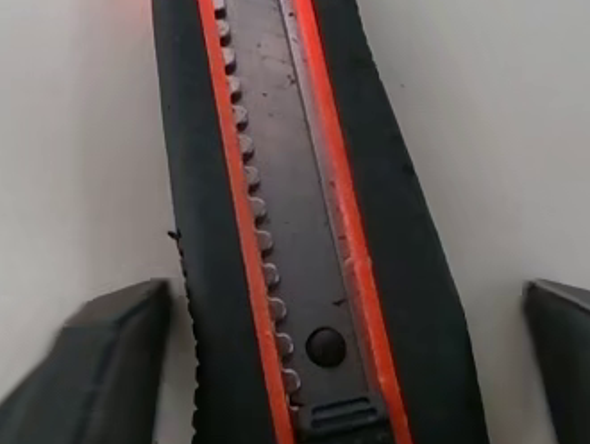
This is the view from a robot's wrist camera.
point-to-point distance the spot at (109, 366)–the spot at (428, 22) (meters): 0.07
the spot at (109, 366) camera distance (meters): 0.08
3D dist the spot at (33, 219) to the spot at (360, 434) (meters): 0.06
